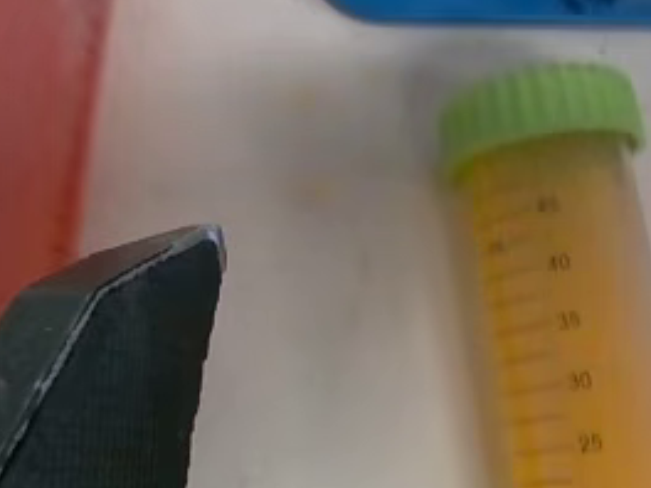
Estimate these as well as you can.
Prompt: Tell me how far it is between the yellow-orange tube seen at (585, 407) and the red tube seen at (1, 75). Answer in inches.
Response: about 4.0 in

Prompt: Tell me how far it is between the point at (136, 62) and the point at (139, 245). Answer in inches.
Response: about 3.8 in

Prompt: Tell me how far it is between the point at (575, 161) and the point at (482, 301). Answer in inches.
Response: about 1.3 in

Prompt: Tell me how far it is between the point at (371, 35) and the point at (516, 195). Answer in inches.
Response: about 2.0 in

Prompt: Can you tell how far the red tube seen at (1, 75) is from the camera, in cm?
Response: about 15.5 cm

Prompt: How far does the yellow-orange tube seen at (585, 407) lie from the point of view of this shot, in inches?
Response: about 5.8 in

